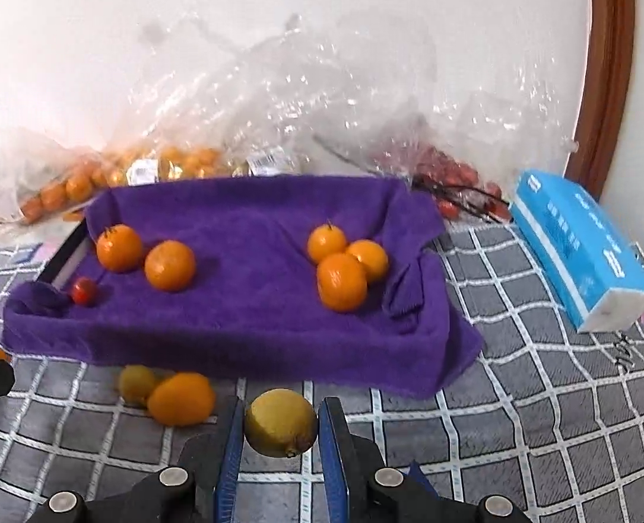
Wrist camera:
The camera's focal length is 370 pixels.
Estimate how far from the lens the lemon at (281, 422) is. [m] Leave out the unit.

0.105

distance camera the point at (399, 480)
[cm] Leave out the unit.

6.9

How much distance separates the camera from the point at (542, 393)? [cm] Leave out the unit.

19.8

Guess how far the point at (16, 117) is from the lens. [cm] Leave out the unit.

42.3

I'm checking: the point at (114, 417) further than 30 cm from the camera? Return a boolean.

False

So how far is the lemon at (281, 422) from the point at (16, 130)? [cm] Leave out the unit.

47.8

